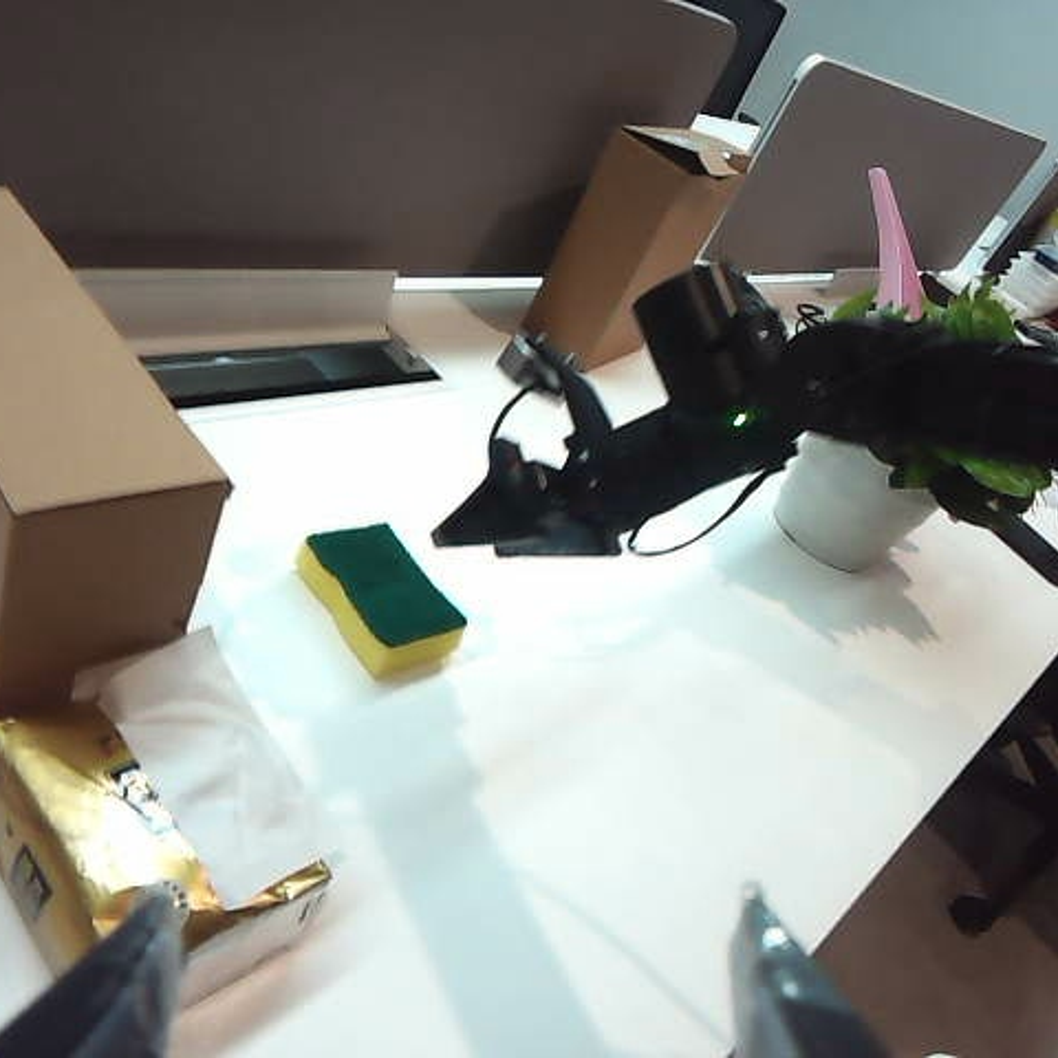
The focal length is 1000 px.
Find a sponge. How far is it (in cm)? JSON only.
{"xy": [393, 616], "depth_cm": 63.8}
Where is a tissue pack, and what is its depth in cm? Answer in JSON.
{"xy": [76, 825], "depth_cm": 41.2}
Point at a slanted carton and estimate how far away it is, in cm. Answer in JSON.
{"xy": [27, 497], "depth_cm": 37.9}
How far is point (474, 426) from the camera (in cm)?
92.1
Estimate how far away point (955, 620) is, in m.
1.061
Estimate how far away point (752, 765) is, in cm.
73.1
